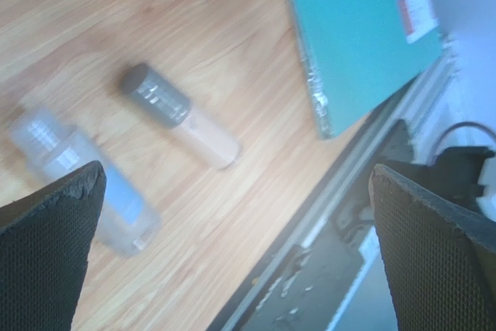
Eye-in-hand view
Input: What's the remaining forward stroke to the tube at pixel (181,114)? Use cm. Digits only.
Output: 14
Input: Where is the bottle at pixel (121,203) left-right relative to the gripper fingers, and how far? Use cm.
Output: 7 left
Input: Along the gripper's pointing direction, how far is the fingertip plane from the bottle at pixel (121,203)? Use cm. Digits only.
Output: 6
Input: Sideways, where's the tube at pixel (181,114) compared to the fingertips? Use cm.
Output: 4 left
